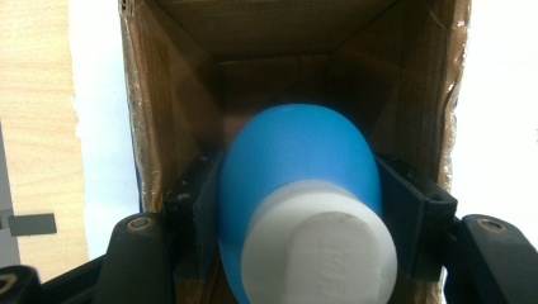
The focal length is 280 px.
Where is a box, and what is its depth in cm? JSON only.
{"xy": [388, 77], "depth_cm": 12.5}
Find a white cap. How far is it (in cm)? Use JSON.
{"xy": [319, 259], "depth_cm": 5.8}
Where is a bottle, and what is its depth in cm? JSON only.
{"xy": [307, 245], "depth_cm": 5.7}
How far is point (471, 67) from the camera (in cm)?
24.3
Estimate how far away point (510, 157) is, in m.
0.25
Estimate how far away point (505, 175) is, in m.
0.25
